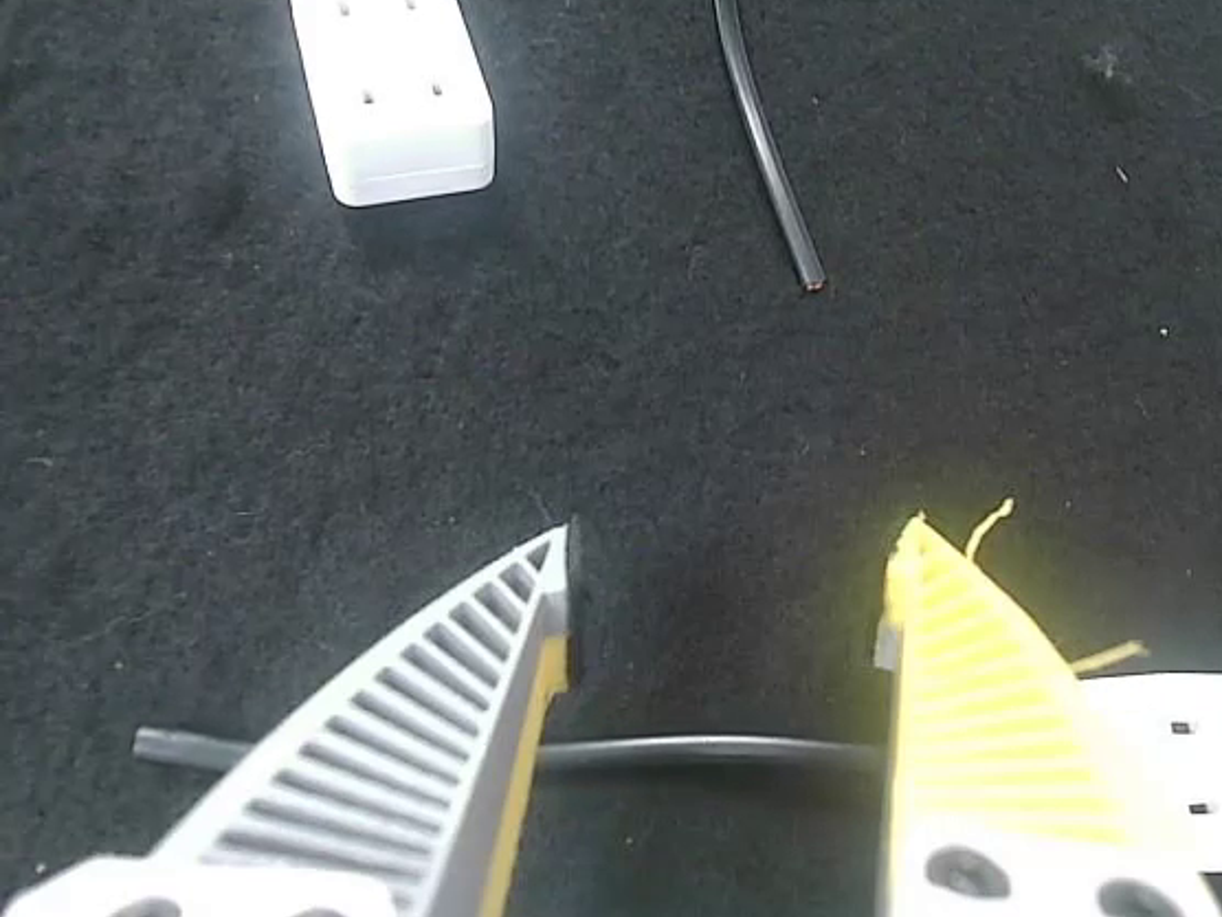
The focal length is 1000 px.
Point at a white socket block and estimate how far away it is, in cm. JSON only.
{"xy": [403, 108], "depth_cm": 17.6}
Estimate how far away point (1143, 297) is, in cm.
21.8
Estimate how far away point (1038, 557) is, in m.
0.186
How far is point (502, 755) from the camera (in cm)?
10.3
